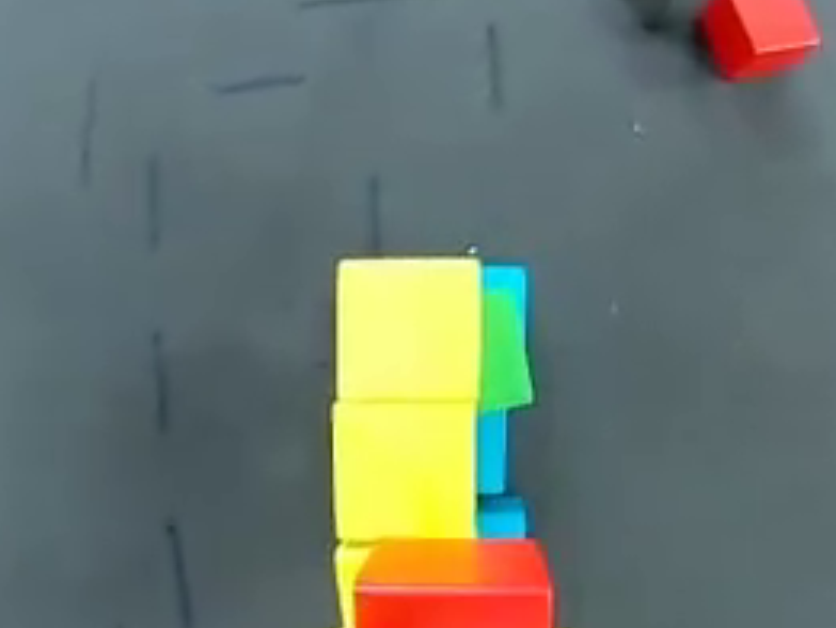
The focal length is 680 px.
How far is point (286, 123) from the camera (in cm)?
23.0
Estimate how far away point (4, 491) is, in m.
0.23
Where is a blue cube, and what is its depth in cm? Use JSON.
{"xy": [501, 517], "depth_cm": 20.0}
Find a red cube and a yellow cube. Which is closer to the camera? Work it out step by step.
Red cube: pixel (757, 17), depth ≈ 19.4 cm
Yellow cube: pixel (408, 315), depth ≈ 14.2 cm
Comparison: 14.2 < 19.4
Closer: yellow cube
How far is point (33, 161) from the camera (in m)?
0.23
